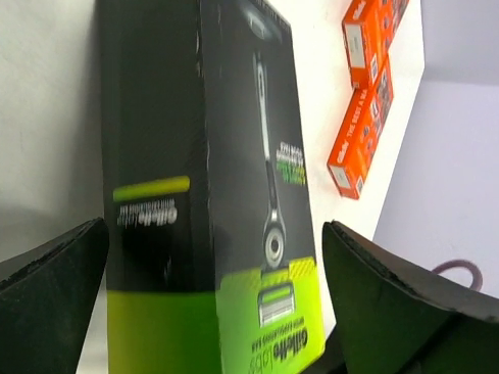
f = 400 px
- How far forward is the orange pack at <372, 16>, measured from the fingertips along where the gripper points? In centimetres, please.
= 33.2
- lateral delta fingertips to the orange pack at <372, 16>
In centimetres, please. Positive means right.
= 15.6
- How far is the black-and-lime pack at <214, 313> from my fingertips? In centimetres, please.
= 3.1
